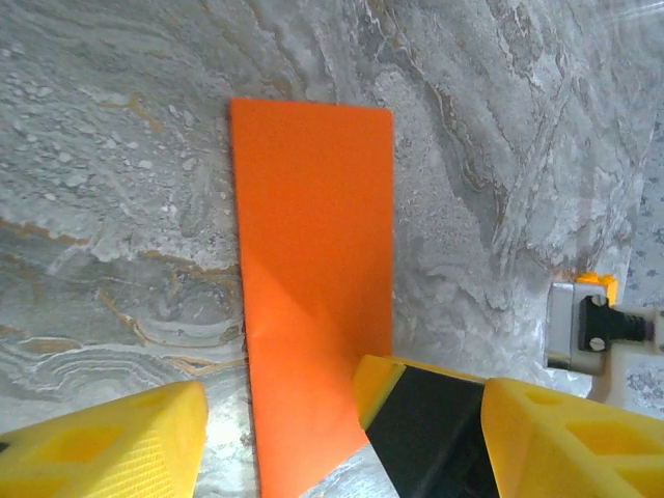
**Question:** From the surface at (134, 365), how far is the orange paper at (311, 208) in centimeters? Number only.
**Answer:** 10.0

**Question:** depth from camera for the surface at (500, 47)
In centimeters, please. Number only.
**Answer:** 28.4

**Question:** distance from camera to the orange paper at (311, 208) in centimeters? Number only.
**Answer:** 19.6

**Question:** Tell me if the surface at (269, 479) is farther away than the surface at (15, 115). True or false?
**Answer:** true

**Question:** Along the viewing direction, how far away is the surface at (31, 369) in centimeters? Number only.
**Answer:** 13.2

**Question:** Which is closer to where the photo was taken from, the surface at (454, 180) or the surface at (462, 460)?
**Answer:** surface at (462, 460)

